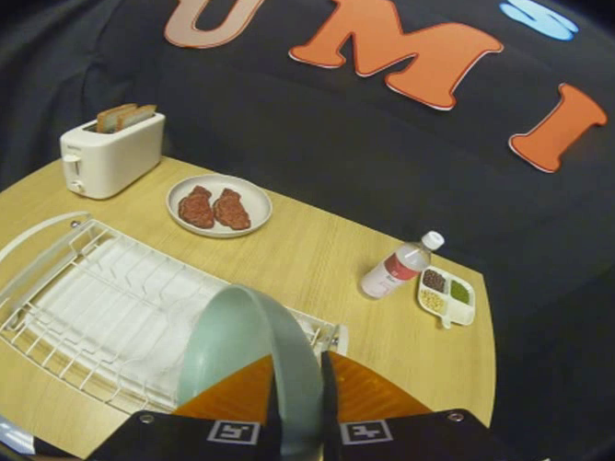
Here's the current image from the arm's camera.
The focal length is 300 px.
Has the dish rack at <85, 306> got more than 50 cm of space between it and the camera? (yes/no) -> no
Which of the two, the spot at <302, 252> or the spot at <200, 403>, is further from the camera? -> the spot at <302, 252>
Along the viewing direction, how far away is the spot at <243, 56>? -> 47.5 cm
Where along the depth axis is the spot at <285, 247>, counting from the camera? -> 54.1 cm
